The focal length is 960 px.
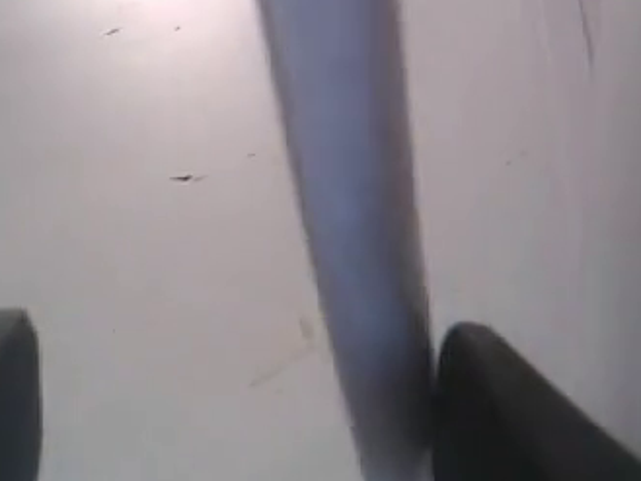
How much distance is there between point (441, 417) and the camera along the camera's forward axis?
111 millimetres

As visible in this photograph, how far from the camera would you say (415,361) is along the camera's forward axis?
11.9cm

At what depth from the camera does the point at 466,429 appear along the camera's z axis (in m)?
0.10

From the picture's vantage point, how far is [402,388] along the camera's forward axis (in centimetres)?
11.6
